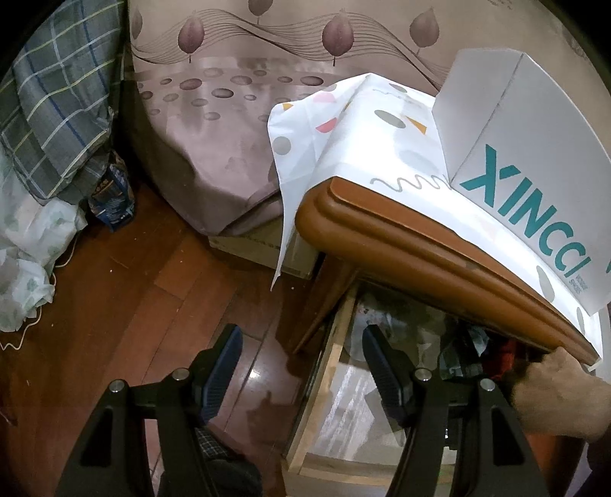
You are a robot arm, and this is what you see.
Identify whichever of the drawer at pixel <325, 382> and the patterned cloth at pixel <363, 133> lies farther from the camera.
the drawer

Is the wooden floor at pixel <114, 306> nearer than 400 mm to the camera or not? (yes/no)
no

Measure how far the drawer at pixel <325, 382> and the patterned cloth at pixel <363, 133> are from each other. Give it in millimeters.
214 mm

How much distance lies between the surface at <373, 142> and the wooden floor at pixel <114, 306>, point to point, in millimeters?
699 mm

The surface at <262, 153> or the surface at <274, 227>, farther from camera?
the surface at <274, 227>

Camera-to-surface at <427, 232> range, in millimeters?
105 mm

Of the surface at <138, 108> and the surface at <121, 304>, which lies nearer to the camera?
the surface at <138, 108>

